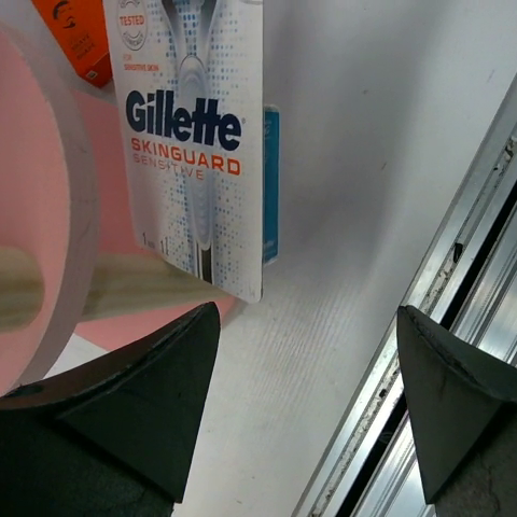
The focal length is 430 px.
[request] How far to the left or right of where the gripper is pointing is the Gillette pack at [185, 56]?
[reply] 4.8 cm to the left
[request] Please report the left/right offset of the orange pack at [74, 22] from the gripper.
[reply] 19.8 cm to the left
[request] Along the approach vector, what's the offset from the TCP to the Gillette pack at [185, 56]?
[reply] 7.9 cm
